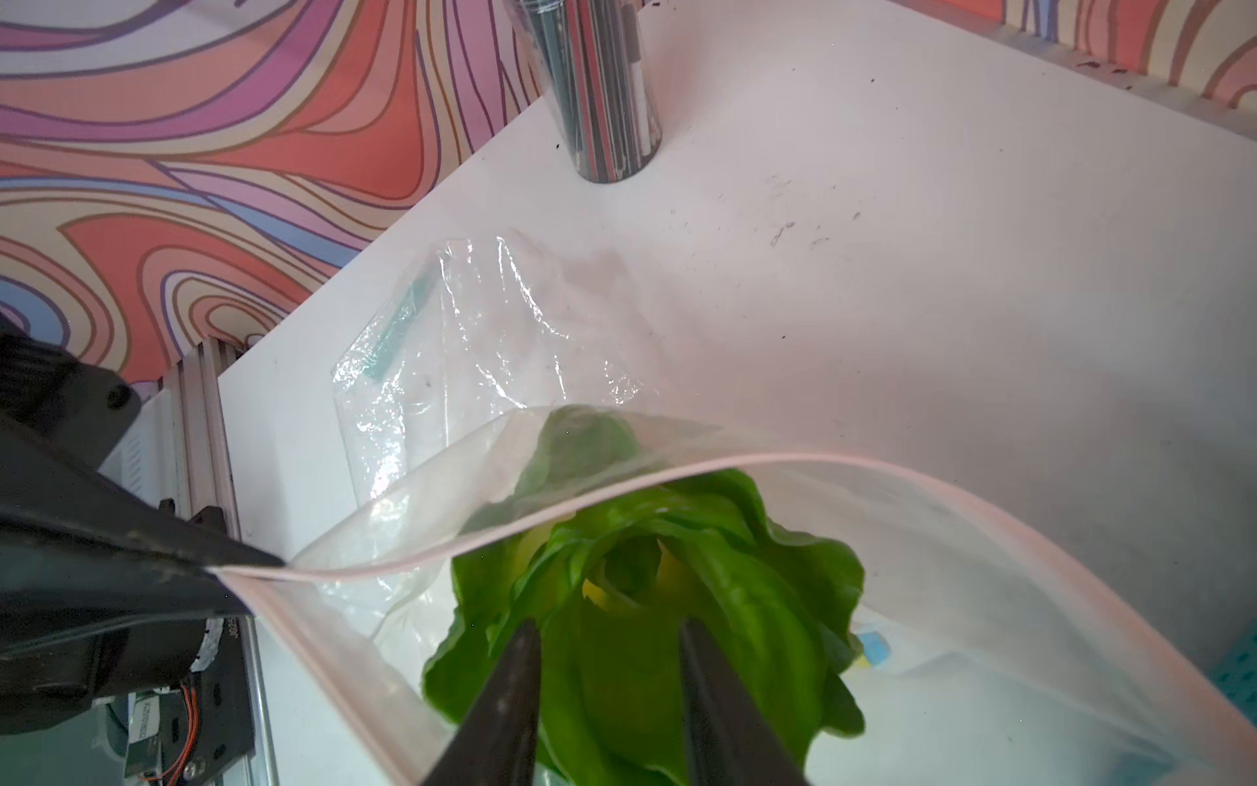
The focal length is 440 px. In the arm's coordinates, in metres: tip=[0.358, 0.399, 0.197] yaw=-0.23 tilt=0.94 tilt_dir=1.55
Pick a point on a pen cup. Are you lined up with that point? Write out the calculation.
Pen cup: pixel (582, 37)
Where the gripper would land if lowered vertically: (695, 628)
Gap right in the picture ≈ -0.035 m
Gap up in the picture ≈ 0.335 m
Picture right, in the arm's axes = (cos(yaw), sin(yaw)) = (cos(-0.23), sin(-0.23)) = (0.974, -0.228)
Picture up, in the arm's axes = (-sin(yaw), cos(yaw)) = (0.228, 0.974)
Move = gap right × picture right + gap up × picture up = -0.035 × (0.974, -0.228) + 0.335 × (0.228, 0.974) = (0.042, 0.334) m
New position = tip + move = (0.358, 0.399) + (0.042, 0.334) = (0.400, 0.733) m
Distance to move = √(0.042² + 0.334²) = 0.337 m
Lined up (within 0.02 m)? 0.337 ≥ 0.02, so no
